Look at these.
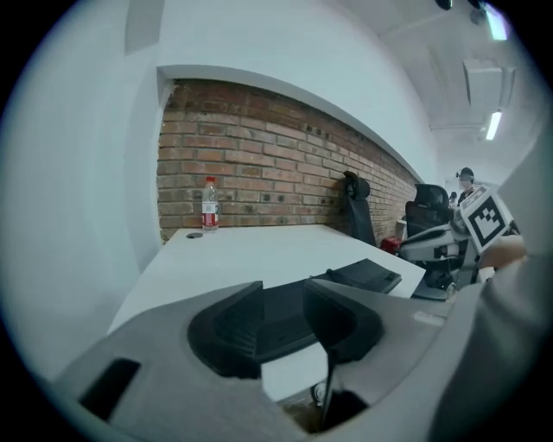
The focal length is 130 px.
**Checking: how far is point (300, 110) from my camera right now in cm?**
Around 58.6 cm.

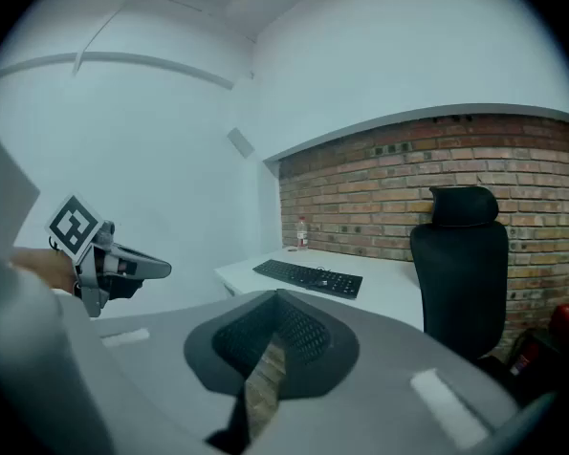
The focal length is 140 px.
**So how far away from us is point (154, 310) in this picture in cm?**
Maybe 62.5 cm.

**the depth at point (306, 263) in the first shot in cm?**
It's roughly 36.0 cm from the lens.

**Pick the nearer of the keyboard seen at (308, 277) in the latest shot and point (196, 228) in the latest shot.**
It's the keyboard seen at (308, 277) in the latest shot.

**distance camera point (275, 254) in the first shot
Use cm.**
The depth is 40.0 cm.

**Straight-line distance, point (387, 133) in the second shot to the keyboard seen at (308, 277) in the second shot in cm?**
Roughly 78.9 cm in a straight line.

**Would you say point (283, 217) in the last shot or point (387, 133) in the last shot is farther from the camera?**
The farther one is point (283, 217) in the last shot.

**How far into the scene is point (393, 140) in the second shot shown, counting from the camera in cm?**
It's about 55.4 cm away.

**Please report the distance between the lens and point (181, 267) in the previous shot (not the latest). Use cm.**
Maybe 27.0 cm.

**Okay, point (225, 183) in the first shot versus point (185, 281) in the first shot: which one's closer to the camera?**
It's point (185, 281) in the first shot.

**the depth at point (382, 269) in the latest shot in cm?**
That's 55.4 cm.

